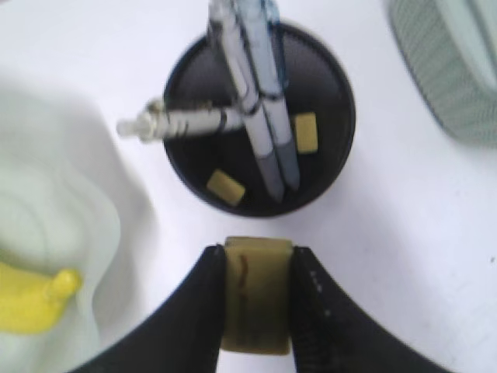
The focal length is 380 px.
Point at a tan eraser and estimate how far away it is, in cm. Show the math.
Pixel: (256, 294)
Edges: (255, 353), (260, 238)
Size in pixels = √((260 − 255)² + (353 − 238)²) = 115 px
Real size ≈ 3.4 cm
Depth = focal length × real size ÷ size in pixels = 380 × 3.4 ÷ 115 = 11.2 cm
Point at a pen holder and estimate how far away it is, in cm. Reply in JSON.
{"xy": [320, 85], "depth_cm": 17.3}
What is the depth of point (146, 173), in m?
0.263
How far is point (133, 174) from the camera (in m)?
0.264
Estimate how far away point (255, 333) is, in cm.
11.3
